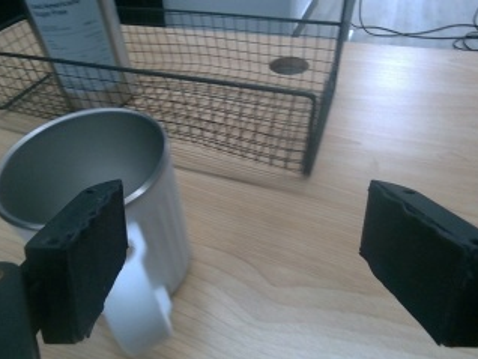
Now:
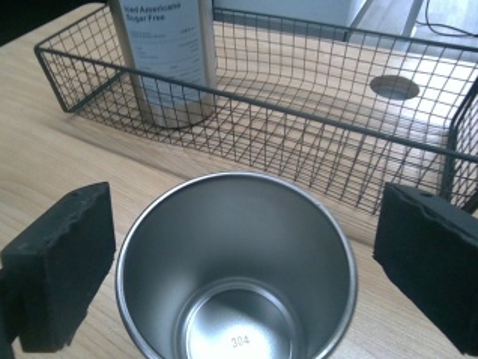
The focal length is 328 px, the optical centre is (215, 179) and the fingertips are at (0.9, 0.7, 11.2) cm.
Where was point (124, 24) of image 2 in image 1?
[34, 22]
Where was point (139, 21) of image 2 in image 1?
[44, 16]
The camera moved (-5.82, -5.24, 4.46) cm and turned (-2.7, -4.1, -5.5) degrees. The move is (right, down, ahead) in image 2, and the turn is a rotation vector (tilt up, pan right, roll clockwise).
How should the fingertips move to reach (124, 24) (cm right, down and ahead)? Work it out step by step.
In image 1: (34, 22)
Lens distortion: small
With the camera's turn undone = (34, 22) rotated by (2.7, 4.1, 5.5) degrees = (76, -7)
Shift in x = 76 - 124 = -48 px
Pixels from centre = 76 - 215 = -139 px
Depth = (focal length × move right - pixels from centre × move ahead) / shift = (328 × (-5.82) - (-139) × 4.46) / (-48) = (-1908.96 - (-619.94)) / (-48) = -1289.02 / (-48) = 26.9 cm
Right of the camera ≈ -7.6 cm
Down from the camera ≈ -12.8 cm
From the fingertips = (right, down, depth) - fingertips = (-7.6, -12.8, 26.9) - (0.9, 0.7, 11.2) = (-8.5, -13.5, 15.7) cm
If I closed now, would that point be between the fingertips? no
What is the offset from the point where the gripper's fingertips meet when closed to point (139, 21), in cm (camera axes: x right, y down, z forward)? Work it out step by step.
In image 1: (44, 16)
Lens distortion: small
With the camera's turn undone = (44, 16) rotated by (2.7, 4.1, 5.5) degrees = (86, -13)
Shift in x = 86 - 139 = -53 px
Pixels from centre = 86 - 215 = -129 px
Depth = (focal length × move right - pixels from centre × move ahead) / shift = (328 × (-5.82) - (-129) × 4.46) / (-53) = (-1908.96 - (-575.34)) / (-53) = -1333.62 / (-53) = 25.2 cm
Right of the camera ≈ -6.0 cm
Down from the camera ≈ -12.3 cm
From the fingertips = (right, down, depth) - fingertips = (-6.0, -12.3, 25.2) - (0.9, 0.7, 11.2) = (-6.9, -13.0, 14.0) cm
If I closed now, would that point be between the fingertips? no
